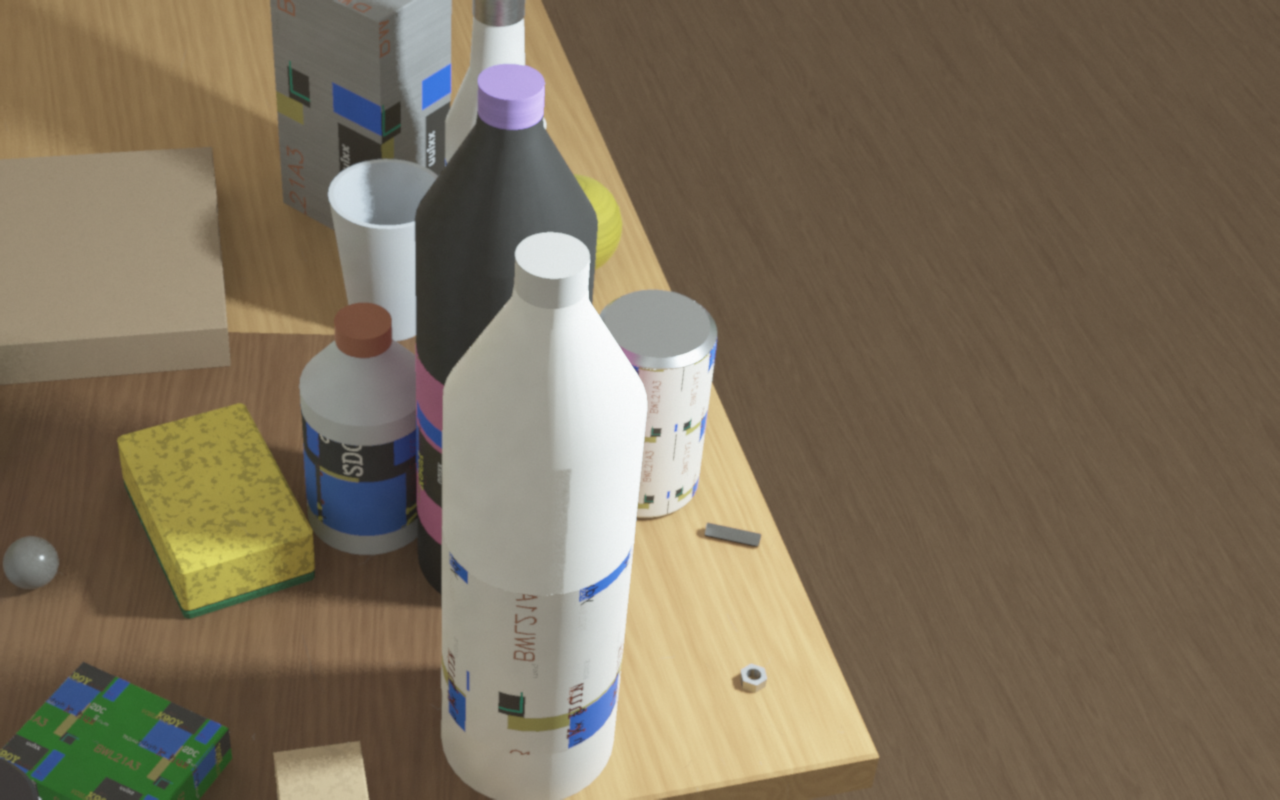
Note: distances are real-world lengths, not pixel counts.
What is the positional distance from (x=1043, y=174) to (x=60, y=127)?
5.763ft

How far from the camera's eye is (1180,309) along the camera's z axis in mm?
2577

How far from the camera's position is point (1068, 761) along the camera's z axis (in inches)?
78.66

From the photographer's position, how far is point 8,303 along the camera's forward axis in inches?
45.48

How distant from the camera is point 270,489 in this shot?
1047 millimetres

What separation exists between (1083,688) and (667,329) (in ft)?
3.884

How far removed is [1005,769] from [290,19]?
1168mm

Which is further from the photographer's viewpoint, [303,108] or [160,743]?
[303,108]

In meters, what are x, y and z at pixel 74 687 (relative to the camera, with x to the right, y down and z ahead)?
(-0.281, 0.143, 0.953)

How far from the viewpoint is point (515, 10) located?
42.58 inches

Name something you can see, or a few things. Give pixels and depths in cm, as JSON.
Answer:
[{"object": "ball", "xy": [30, 562], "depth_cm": 101.4}, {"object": "can", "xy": [672, 388], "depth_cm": 103.5}]

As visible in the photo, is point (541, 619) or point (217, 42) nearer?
point (541, 619)

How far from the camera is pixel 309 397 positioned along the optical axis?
3.320 feet

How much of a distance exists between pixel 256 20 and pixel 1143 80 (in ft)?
6.189

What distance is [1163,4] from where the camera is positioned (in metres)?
3.181

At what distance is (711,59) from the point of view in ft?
9.698

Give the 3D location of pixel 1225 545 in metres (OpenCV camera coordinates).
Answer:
(0.687, 0.171, 2.251)

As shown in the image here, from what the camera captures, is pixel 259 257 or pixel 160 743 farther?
pixel 259 257
